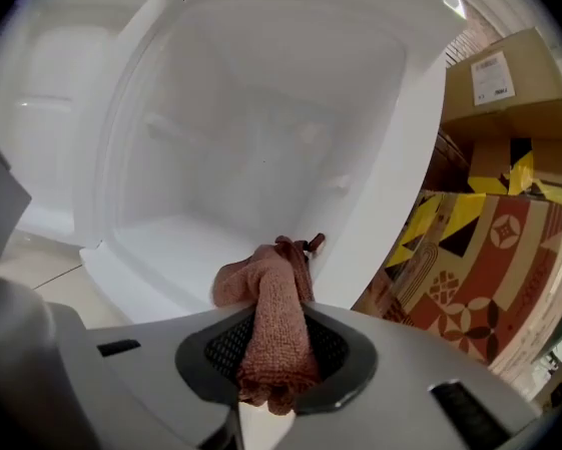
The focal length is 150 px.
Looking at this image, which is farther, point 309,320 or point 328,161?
point 328,161

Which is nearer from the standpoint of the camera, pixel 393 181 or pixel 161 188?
pixel 393 181

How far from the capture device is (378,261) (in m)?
0.097

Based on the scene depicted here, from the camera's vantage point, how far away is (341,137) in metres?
0.216

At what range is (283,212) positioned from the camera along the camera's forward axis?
26.3 centimetres

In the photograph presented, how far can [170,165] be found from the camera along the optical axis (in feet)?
0.593

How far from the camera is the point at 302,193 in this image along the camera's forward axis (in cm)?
25.1

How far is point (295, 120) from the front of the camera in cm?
22.0

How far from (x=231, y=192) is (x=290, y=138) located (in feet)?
0.457

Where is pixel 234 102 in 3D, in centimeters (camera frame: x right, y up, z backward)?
(-8.1, 21.5, -21.4)

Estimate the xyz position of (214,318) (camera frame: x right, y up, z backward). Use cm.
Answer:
(-3.5, -5.0, -7.1)

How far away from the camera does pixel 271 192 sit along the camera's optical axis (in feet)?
0.844

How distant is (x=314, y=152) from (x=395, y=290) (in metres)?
0.277

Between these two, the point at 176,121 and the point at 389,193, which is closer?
the point at 389,193

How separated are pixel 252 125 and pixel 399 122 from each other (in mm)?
227

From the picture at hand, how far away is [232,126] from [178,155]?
0.351 ft

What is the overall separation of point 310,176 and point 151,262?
251mm

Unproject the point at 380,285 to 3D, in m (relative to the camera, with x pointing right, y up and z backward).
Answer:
(0.202, -0.125, -0.268)

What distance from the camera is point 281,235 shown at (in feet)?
0.896

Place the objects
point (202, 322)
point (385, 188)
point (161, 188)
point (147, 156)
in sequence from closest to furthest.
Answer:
point (202, 322)
point (385, 188)
point (147, 156)
point (161, 188)

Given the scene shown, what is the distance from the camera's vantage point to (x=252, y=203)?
266 millimetres

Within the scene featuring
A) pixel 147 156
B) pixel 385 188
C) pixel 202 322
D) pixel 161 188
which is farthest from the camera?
pixel 161 188

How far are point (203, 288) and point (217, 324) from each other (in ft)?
0.308
